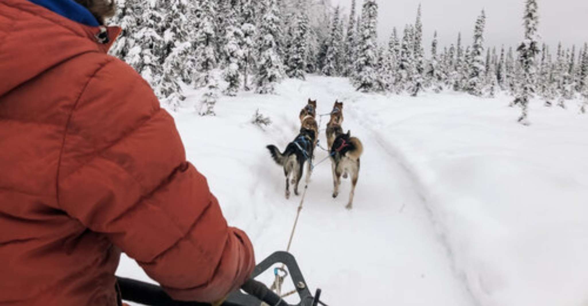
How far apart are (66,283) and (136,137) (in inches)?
20.8

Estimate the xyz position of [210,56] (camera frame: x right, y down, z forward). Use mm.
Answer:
(-5892, -6845, 25750)

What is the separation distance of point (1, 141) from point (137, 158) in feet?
1.10

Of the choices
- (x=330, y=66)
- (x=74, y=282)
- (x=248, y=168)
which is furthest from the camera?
(x=330, y=66)

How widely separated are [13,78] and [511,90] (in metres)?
80.7

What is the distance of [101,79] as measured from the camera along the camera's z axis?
1004 mm

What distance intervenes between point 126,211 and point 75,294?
1.23 ft

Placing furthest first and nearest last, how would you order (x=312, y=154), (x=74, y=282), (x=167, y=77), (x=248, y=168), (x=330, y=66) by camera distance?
(x=330, y=66) → (x=167, y=77) → (x=312, y=154) → (x=248, y=168) → (x=74, y=282)

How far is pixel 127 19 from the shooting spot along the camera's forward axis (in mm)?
18062

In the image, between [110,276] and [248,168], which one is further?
[248,168]

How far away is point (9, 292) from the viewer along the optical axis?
1.09 meters

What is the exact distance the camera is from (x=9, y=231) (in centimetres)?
102

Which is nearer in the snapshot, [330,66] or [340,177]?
[340,177]

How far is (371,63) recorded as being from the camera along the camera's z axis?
39500 mm

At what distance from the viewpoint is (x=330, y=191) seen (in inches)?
313

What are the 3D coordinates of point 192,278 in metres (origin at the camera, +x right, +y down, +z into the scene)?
(-0.34, 0.41, 1.20)

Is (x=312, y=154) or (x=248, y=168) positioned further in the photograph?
(x=312, y=154)

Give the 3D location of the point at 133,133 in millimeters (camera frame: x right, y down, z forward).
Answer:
(-458, -57, 1039)

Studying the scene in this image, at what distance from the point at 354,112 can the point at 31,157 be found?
20375 millimetres

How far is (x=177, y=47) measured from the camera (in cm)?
1762

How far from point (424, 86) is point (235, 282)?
67.5m

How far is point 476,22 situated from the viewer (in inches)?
2151

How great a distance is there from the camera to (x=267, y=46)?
28.2 metres
